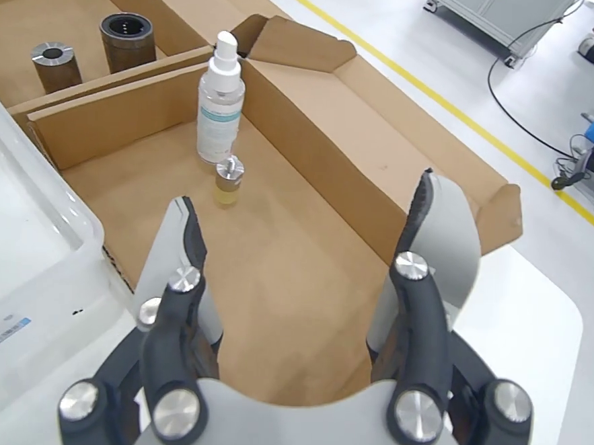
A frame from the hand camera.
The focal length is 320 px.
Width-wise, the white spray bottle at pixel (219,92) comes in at 0.04m.
